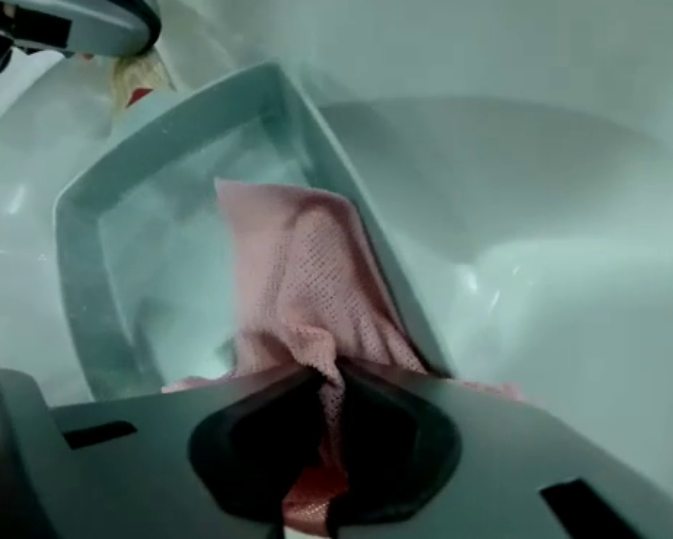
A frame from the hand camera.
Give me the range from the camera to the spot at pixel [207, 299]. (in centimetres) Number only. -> 11.2
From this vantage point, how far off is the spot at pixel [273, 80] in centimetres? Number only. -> 9.2
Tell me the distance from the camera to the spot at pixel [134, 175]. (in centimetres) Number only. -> 9.6
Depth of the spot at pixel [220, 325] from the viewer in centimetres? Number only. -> 11.6
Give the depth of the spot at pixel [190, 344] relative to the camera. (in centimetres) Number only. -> 11.2
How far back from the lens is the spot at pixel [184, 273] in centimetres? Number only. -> 11.1
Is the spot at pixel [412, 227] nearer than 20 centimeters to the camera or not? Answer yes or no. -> Yes
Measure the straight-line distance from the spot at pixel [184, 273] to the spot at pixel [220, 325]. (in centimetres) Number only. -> 3.6
